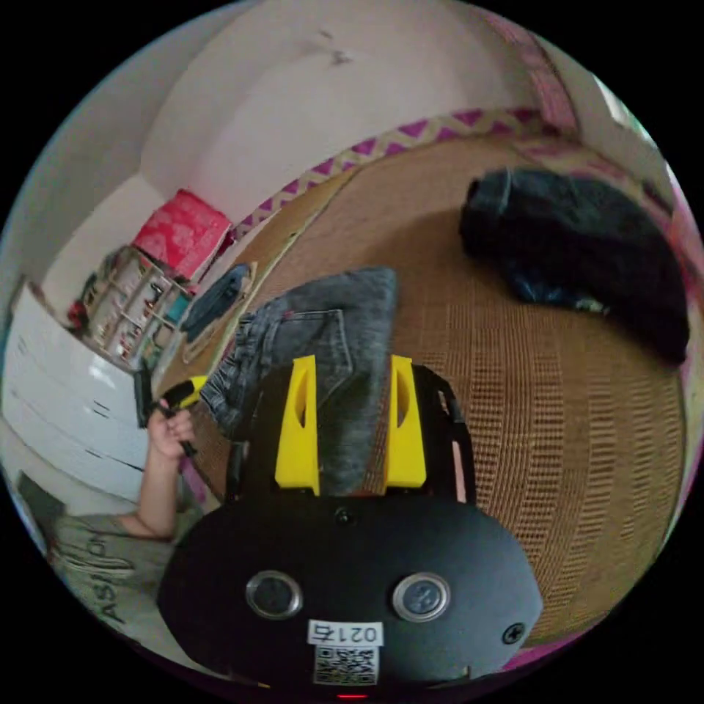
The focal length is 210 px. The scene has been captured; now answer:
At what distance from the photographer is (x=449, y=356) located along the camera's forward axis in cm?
28.4

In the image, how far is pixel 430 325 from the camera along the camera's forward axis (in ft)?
1.070

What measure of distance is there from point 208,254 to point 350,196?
8.722 feet

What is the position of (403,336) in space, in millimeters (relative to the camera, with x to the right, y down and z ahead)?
(82, -34, 343)

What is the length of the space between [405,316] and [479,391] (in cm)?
18.4

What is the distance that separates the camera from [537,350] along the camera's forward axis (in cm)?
21.6

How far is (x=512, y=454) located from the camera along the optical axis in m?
0.184

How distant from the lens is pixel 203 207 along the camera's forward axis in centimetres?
212.9

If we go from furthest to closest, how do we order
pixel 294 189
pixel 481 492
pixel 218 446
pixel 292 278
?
pixel 294 189 → pixel 292 278 → pixel 218 446 → pixel 481 492

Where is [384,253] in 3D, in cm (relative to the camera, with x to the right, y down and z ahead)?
(7.7, -27.1, 49.9)

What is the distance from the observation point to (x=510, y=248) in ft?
0.808

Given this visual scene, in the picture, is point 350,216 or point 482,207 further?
point 350,216

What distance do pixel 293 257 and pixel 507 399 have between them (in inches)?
35.88

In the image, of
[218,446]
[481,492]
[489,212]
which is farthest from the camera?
[218,446]

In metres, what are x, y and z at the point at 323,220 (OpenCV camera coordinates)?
(-0.162, -0.694, 0.912)

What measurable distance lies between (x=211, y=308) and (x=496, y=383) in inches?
41.24

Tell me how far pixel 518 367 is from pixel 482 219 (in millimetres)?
255

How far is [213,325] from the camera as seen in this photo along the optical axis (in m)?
0.827

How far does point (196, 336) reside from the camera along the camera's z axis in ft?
2.754

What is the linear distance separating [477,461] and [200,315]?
3.681ft

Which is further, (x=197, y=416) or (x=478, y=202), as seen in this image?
(x=197, y=416)

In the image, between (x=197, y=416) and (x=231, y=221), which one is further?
(x=231, y=221)

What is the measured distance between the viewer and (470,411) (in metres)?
0.234
